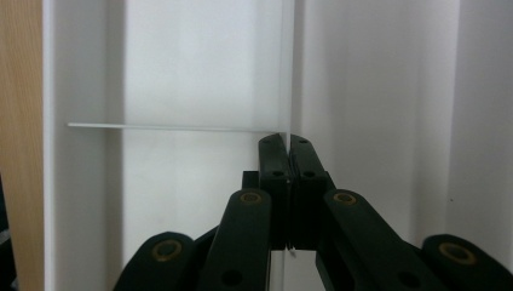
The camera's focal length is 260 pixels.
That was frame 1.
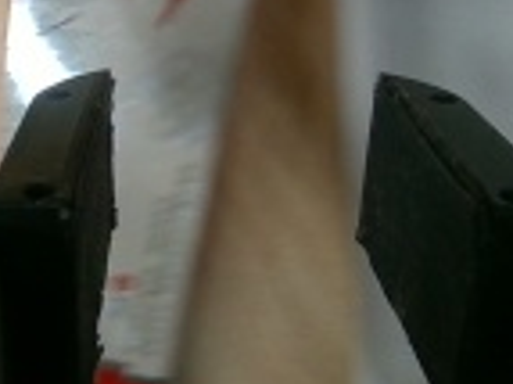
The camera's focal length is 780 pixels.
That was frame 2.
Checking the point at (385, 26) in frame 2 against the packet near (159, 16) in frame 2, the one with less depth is the packet near (159, 16) in frame 2.
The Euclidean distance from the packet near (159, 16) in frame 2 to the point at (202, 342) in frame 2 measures 8 cm.
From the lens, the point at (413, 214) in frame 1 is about 19 cm away.
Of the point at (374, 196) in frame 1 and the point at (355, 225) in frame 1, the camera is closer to the point at (355, 225) in frame 1.
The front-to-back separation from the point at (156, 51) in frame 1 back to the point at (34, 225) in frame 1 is 8 cm.
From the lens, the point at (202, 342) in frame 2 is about 18 cm away.
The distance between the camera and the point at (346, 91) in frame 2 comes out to 16 cm.
